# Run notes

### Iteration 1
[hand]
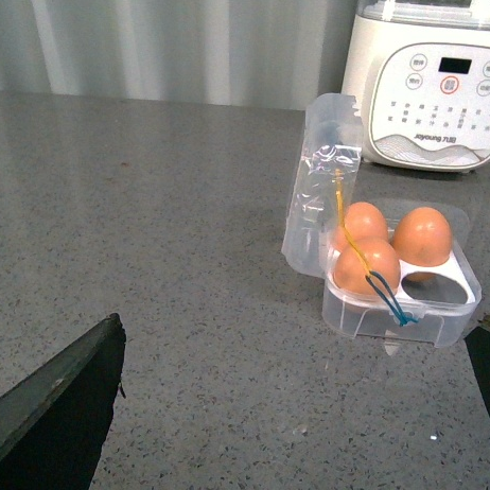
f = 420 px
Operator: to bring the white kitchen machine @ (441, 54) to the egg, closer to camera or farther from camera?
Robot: Closer
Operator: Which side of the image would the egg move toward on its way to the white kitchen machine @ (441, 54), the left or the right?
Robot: Right

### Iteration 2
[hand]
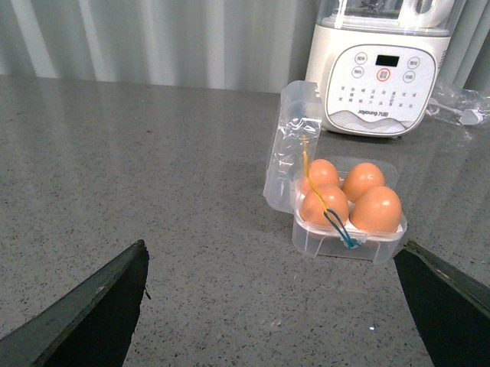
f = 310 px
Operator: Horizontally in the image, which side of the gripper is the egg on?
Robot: Right
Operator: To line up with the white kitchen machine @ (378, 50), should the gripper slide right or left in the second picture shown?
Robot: Right
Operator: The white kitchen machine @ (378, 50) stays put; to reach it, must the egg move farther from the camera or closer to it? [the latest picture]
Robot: Farther
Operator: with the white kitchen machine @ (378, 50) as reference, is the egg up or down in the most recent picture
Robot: Down
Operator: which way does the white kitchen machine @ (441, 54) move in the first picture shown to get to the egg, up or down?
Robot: Down
